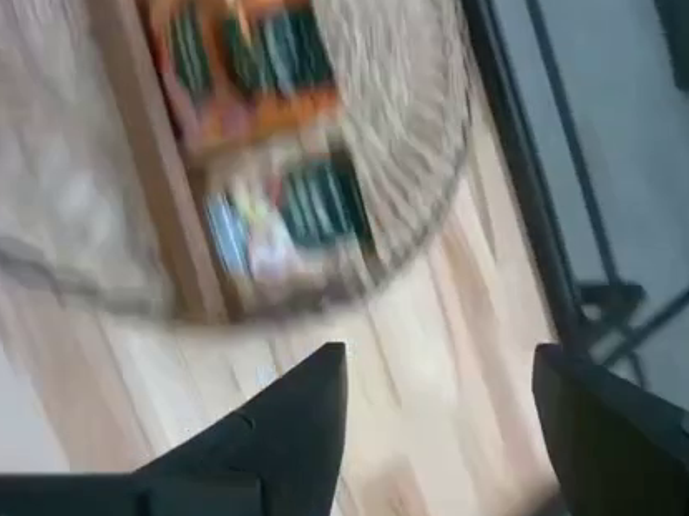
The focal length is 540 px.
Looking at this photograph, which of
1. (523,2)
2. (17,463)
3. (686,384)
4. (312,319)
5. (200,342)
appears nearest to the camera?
(17,463)

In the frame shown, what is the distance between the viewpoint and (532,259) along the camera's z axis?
1.455ft

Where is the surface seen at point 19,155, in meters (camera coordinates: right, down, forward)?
(-0.148, -0.047, 0.259)

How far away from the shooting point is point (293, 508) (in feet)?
0.227

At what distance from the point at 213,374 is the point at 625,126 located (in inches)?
84.33

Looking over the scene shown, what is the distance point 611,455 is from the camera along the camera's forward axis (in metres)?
0.073

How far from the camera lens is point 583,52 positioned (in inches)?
75.59

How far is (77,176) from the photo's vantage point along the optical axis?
0.270 m

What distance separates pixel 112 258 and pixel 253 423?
22.8 cm

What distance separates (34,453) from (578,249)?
5.960 feet

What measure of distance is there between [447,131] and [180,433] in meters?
0.272

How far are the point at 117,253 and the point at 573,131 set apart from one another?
6.092 ft

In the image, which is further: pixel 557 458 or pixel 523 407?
pixel 523 407

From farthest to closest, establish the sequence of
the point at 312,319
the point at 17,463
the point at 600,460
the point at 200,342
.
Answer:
the point at 312,319, the point at 200,342, the point at 17,463, the point at 600,460

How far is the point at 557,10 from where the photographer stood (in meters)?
1.865

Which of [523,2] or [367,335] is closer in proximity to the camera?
[367,335]

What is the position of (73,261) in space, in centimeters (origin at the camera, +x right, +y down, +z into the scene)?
(-12.7, 0.2, 26.5)

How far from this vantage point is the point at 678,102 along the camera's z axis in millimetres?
2232

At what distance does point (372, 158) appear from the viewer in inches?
14.29

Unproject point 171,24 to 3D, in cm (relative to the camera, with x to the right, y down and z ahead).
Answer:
(-7.4, -10.1, 24.1)

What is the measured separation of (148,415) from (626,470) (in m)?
0.254

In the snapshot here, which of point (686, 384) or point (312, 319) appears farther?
point (686, 384)

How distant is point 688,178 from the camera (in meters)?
2.217
